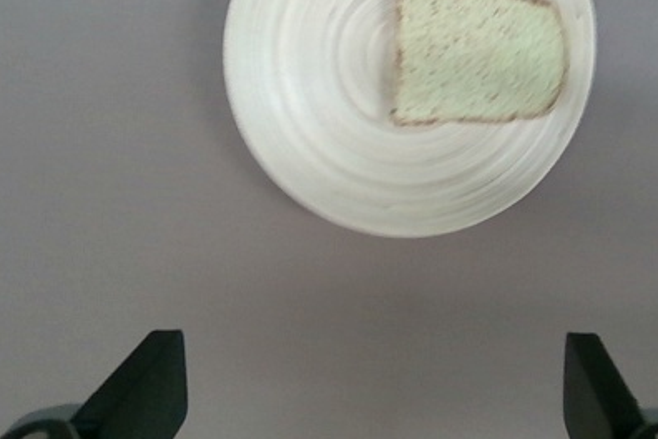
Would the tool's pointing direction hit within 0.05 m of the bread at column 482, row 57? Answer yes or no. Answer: No.
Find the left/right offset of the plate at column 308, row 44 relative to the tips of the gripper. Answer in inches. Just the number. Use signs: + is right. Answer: -3.1
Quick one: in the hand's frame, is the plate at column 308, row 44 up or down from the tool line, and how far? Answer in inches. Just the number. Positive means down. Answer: -3.8
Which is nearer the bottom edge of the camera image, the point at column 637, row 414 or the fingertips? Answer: The point at column 637, row 414.
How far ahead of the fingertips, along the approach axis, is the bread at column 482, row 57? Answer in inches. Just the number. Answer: 15.0
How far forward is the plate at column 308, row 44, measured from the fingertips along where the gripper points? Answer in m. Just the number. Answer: 0.373
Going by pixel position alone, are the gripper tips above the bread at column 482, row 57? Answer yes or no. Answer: No.
